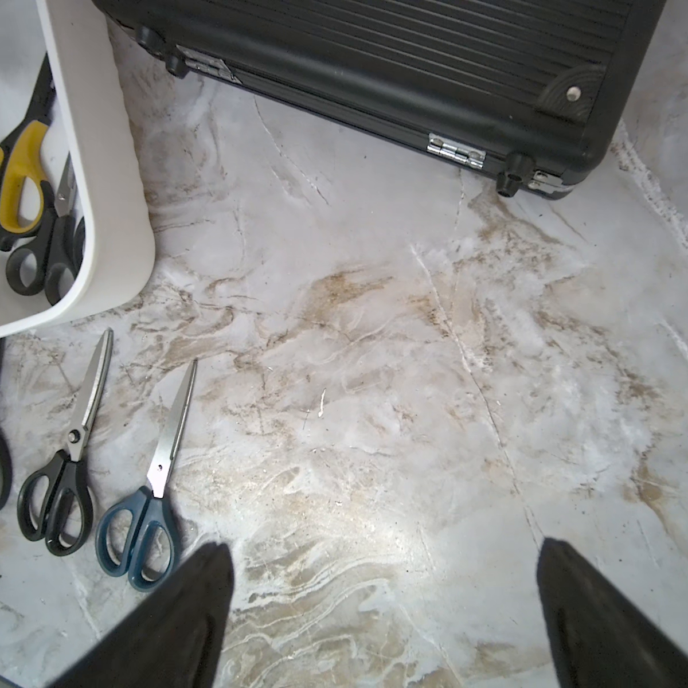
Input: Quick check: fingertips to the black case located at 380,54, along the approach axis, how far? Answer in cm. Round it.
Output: 17
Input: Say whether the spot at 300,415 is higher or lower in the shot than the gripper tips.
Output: higher
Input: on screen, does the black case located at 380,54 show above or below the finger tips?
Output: above
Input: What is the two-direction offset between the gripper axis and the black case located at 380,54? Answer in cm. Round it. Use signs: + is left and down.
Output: (1, -12)
